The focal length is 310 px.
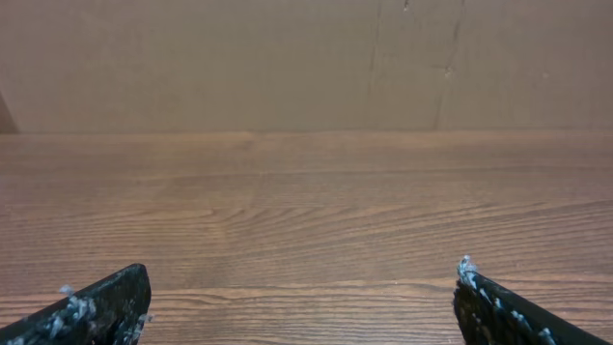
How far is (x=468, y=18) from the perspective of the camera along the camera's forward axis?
21.43 inches

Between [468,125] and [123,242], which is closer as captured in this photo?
[123,242]

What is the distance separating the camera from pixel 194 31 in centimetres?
52.9

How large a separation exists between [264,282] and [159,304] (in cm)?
9.5

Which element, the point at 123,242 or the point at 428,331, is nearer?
the point at 428,331

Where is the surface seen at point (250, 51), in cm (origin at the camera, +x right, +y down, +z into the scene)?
(-9.9, -21.3, 55.1)

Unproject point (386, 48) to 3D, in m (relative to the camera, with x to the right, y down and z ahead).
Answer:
(0.144, -0.222, 0.561)

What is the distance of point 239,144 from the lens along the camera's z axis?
1.861 ft

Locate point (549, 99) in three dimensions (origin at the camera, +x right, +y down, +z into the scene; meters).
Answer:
(0.491, -0.148, 0.625)

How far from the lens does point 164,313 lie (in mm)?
271

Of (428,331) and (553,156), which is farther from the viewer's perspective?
(553,156)

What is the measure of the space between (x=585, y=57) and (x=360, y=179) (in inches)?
20.34

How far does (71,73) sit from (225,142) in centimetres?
29.5

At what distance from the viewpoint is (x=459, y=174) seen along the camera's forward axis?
0.48m

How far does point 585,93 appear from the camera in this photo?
0.62 m

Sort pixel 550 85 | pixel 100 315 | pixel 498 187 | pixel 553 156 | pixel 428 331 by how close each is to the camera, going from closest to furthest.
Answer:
pixel 100 315, pixel 428 331, pixel 498 187, pixel 553 156, pixel 550 85

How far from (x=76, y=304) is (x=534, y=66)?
74.9 cm

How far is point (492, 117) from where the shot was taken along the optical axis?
63.8cm

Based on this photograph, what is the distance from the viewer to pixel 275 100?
0.60m

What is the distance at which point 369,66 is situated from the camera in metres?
0.57

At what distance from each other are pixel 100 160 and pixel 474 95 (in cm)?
68.8

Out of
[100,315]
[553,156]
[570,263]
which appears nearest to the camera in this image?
[100,315]

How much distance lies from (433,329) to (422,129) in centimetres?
45.6
